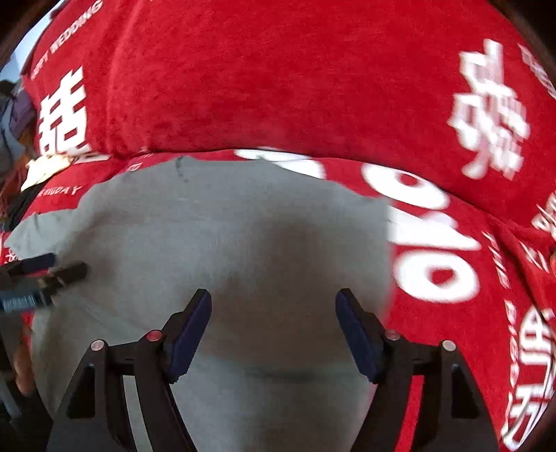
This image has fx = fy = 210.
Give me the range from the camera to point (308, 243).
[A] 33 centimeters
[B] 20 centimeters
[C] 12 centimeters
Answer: [B]
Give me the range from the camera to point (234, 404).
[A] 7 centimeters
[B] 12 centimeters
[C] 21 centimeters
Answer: [B]
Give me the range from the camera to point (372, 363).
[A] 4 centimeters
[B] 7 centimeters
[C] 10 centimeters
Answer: [B]
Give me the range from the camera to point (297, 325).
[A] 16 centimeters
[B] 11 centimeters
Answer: [A]
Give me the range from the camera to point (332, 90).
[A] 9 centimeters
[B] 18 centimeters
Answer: [B]
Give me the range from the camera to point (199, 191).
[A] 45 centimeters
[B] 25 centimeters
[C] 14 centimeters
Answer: [B]
